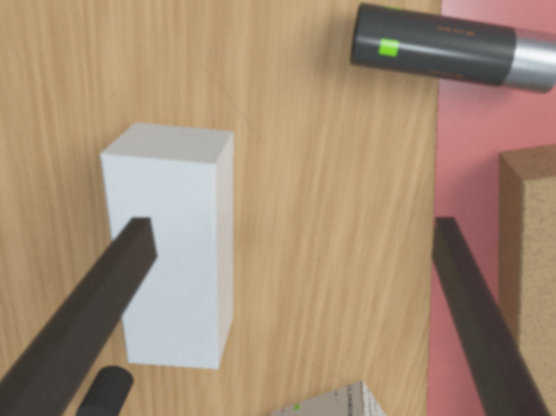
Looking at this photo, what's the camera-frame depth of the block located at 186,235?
Approx. 7.1 in

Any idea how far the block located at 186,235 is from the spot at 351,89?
Approx. 3.3 in

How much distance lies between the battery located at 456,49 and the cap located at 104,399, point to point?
Approx. 8.9 in

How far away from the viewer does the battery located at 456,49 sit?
Approx. 5.8 in

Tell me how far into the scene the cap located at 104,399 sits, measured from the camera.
Approx. 9.8 in

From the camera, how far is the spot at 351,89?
Approx. 7.1 in

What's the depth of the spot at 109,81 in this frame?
Approx. 7.5 in

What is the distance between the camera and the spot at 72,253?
Approx. 9.2 in

